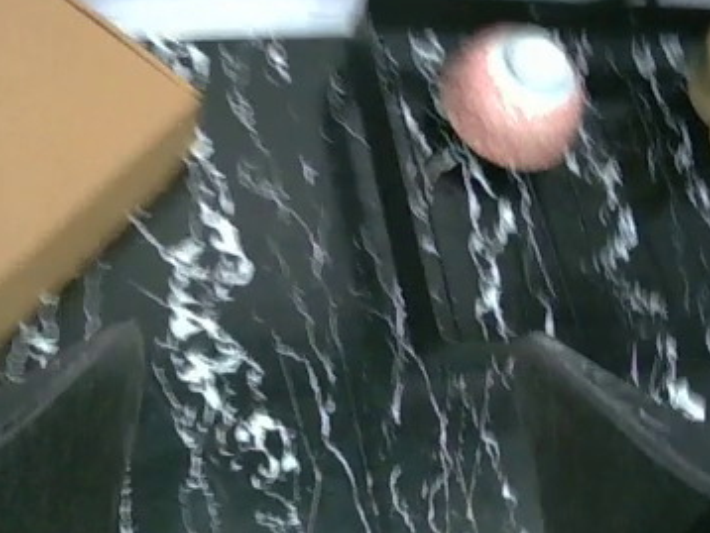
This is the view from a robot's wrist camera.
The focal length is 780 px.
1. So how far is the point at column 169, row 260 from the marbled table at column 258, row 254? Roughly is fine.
6 cm.
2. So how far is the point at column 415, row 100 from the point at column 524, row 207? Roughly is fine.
12 cm.
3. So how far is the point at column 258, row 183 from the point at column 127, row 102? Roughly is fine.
11 cm.
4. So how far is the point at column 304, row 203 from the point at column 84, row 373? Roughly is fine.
44 cm.
